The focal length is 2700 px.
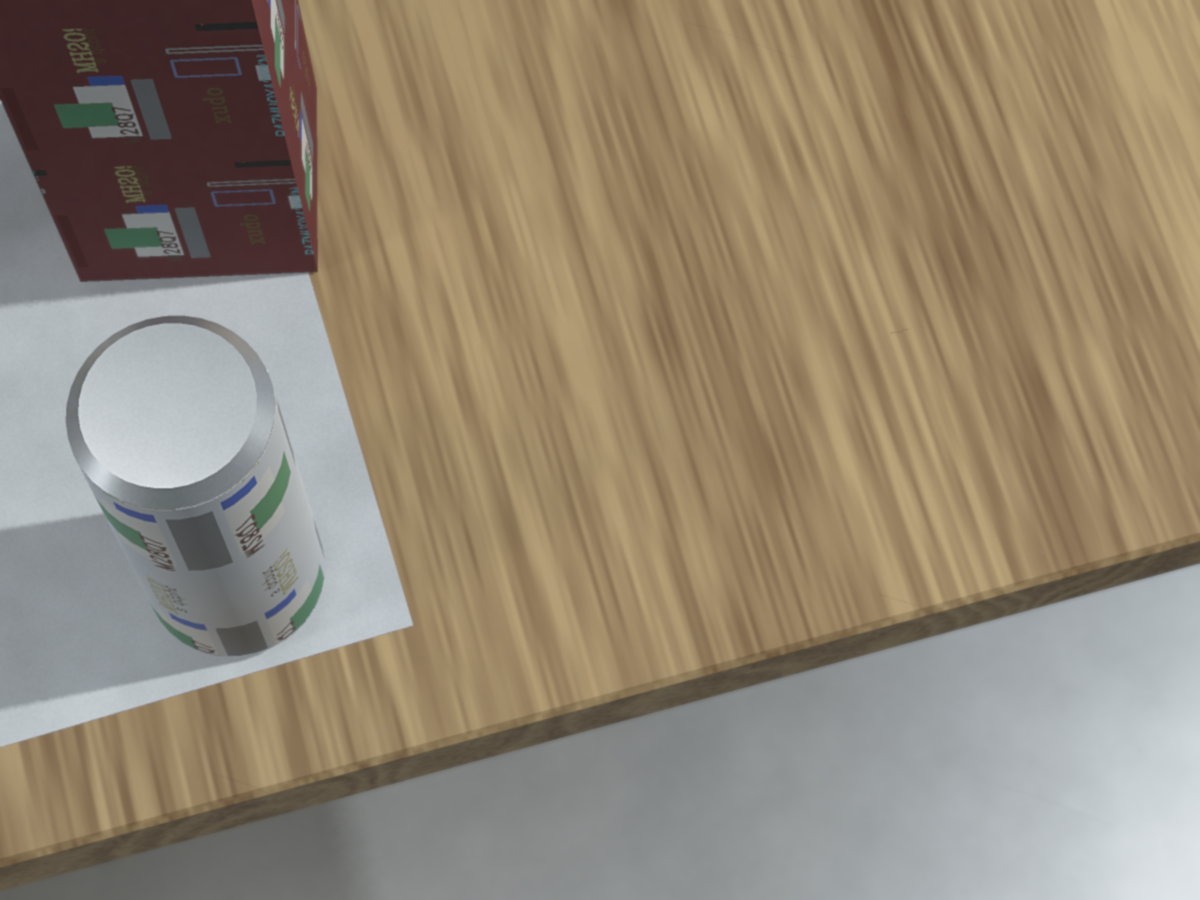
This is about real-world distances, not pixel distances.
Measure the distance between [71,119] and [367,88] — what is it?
0.144 meters

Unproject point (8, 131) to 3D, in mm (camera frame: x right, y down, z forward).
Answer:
(-188, -101, 859)

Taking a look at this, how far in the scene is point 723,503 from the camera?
0.812 metres

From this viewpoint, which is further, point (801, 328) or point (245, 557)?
point (801, 328)

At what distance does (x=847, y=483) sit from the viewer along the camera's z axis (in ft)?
2.670

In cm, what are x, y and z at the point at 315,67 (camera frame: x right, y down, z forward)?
(-9.2, -12.3, 86.7)

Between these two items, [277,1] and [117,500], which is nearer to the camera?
[117,500]

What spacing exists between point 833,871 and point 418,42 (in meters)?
0.781

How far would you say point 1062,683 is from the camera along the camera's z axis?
1570 mm

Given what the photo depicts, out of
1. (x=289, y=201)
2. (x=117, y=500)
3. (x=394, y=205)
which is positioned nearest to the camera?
(x=117, y=500)

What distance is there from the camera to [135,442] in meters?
0.675

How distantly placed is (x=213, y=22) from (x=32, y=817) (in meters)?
0.240

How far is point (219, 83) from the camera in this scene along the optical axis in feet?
2.384

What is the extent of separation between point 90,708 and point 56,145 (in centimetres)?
16.5

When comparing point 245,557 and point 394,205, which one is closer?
point 245,557

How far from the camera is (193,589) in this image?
0.732m

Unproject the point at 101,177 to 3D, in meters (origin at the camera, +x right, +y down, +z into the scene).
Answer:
(-0.143, -0.078, 0.774)

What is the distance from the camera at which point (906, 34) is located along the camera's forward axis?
2.855 ft

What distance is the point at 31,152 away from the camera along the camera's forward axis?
758 mm

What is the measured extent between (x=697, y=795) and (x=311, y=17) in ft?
2.521

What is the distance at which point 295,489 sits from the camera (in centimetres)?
72.7

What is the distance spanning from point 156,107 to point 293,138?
2.12 inches

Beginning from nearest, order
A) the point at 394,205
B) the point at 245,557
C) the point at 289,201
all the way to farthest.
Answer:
the point at 245,557
the point at 289,201
the point at 394,205
